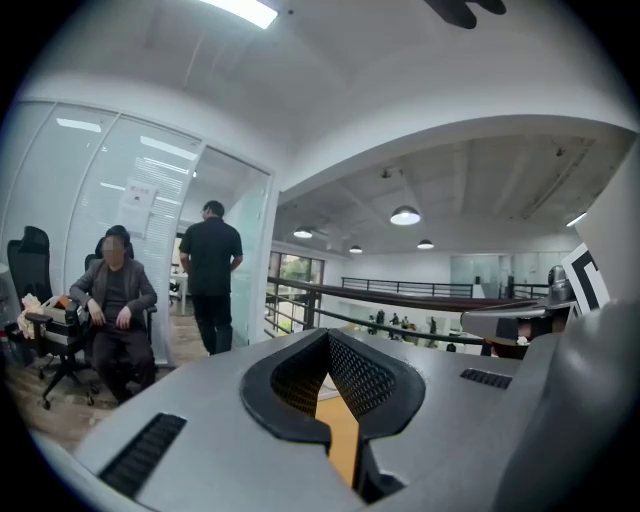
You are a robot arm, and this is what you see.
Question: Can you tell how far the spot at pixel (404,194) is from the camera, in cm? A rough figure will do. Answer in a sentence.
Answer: From the viewpoint of this photo, the spot at pixel (404,194) is 346 centimetres away.

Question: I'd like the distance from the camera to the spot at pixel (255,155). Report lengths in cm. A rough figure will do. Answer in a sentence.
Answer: In camera coordinates, the spot at pixel (255,155) has a depth of 156 centimetres.

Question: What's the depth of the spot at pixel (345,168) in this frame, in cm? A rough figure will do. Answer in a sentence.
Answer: The distance between the lens and the spot at pixel (345,168) is 132 centimetres.

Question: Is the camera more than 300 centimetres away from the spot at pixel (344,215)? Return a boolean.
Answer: true

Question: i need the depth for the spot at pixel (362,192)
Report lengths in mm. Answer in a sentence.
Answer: The distance between the lens and the spot at pixel (362,192) is 3675 millimetres.

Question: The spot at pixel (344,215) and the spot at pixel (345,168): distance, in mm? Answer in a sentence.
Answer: The spot at pixel (345,168) lies at a distance from the spot at pixel (344,215) of about 3810 millimetres.

